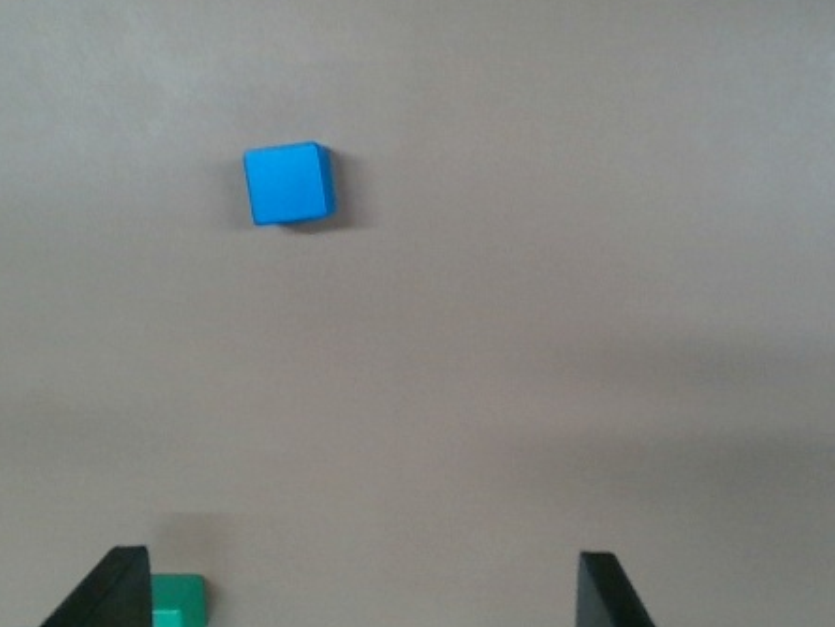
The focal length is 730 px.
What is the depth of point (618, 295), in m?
0.530
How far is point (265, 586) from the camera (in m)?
0.580
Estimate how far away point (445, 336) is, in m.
0.539
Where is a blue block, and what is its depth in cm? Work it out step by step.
Pixel: (291, 188)
Opposite edges: (249, 189), (332, 178)
Apparent span = √((332 - 249)² + (189 - 178)²) = 84 px
Real span ≈ 5.5 cm
Depth = focal length · real span / apparent span = 730 · 5.5 / 84 = 47.8 cm
